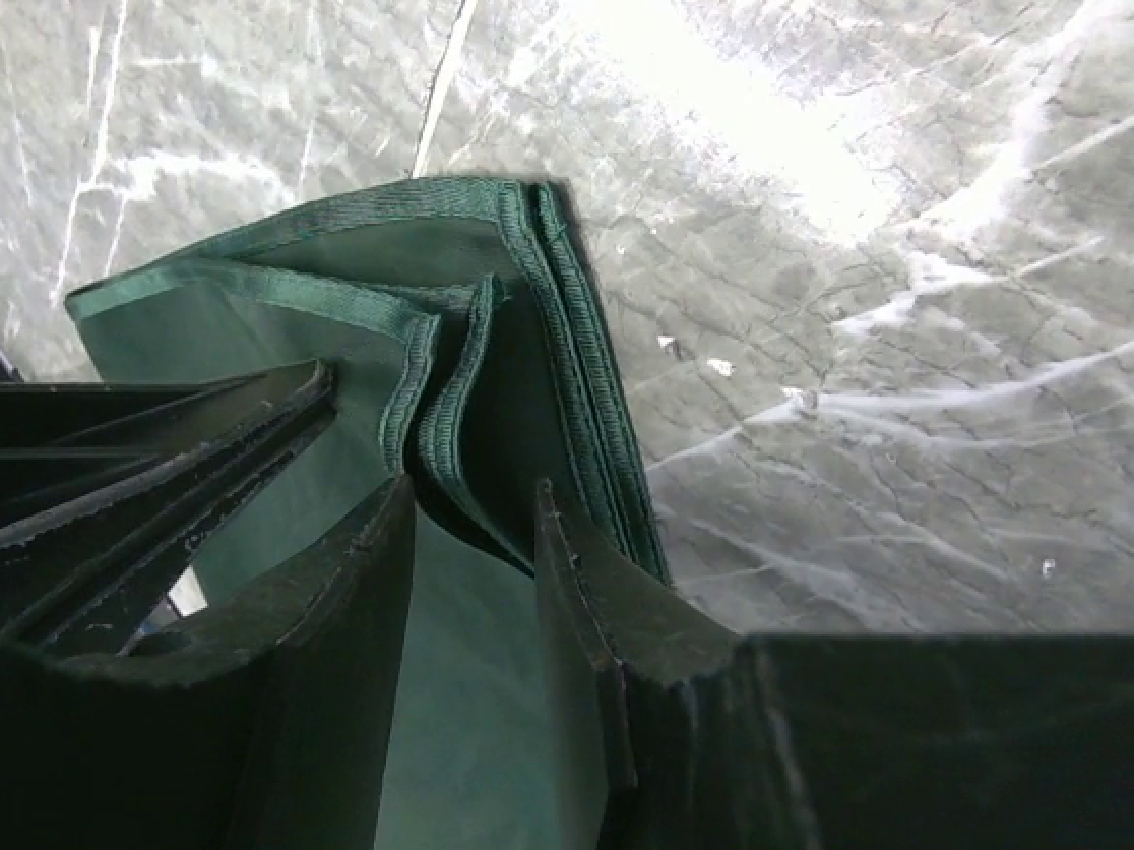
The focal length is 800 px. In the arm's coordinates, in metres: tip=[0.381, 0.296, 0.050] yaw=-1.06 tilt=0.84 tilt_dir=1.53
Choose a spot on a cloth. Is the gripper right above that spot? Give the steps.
Cloth: pixel (439, 291)
Going straight down, the gripper lands at: (569, 443)
Offset right in the image: about -0.036 m
Offset up in the image: about 0.026 m
Image right, in the arm's axes = (cos(yaw), sin(yaw)) = (cos(-1.06), sin(-1.06)) = (0.489, -0.872)
Image up, in the arm's axes = (-sin(yaw), cos(yaw)) = (0.872, 0.489)
Move = offset right * image right + offset up * image up = -0.036 * (0.489, -0.872) + 0.026 * (0.872, 0.489) = (0.005, 0.044) m
New position = tip + move = (0.381, 0.296) + (0.005, 0.044) = (0.386, 0.340) m
Distance to move = sqrt(0.005^2 + 0.044^2) = 0.044 m
Lined up (within 0.02 m)? 0.044 >= 0.02, so no
